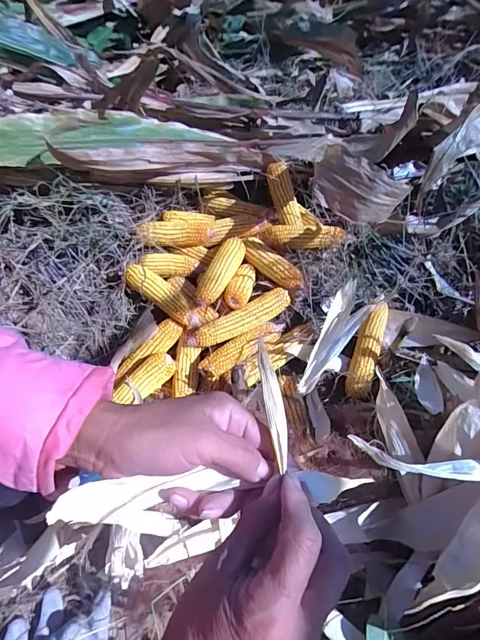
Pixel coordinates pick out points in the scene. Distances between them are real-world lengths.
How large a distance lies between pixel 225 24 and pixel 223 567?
1.52 m

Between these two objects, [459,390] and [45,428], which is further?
[459,390]

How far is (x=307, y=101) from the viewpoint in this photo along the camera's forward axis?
1.01m

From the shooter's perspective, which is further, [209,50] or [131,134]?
[209,50]

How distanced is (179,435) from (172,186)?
71.8cm

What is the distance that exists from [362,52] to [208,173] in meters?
0.94

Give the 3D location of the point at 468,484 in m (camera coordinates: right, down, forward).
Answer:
(0.331, 0.239, 0.537)

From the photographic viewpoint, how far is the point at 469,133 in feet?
2.37

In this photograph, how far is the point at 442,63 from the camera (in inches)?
44.96

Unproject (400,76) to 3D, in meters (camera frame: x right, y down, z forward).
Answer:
(0.557, -0.846, 1.286)

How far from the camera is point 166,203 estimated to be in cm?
86.1

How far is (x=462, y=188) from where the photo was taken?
839 millimetres

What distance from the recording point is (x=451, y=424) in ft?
1.71

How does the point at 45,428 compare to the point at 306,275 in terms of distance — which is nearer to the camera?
the point at 45,428

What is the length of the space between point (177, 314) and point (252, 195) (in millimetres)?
341

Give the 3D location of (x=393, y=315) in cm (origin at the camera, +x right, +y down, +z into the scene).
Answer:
(33.1, -0.9, 80.3)

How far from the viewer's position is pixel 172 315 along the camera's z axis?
731 millimetres

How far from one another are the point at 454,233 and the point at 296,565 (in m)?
0.87

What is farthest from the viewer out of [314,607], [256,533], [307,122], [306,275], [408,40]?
[408,40]

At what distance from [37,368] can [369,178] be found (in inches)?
21.92

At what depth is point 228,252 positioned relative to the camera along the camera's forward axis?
750 mm

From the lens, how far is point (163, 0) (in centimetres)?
101.7

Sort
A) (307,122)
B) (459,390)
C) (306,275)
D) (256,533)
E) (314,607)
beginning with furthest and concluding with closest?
(307,122) > (306,275) > (459,390) > (256,533) > (314,607)
